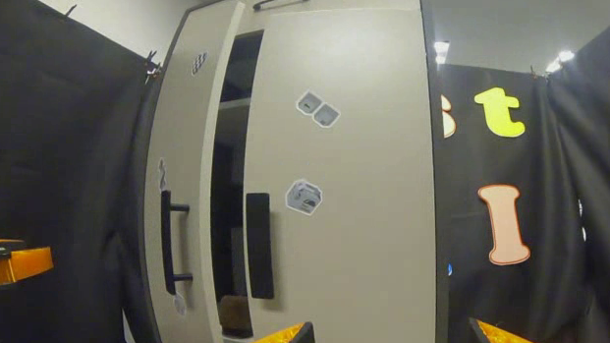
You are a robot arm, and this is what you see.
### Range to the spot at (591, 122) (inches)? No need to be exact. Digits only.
31

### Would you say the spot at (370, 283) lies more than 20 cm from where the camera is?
yes

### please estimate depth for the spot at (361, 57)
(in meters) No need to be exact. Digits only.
0.42

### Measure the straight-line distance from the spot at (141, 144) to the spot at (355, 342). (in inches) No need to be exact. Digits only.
56

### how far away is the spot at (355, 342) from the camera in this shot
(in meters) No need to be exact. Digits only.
0.35

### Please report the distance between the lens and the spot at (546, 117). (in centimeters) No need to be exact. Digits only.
106

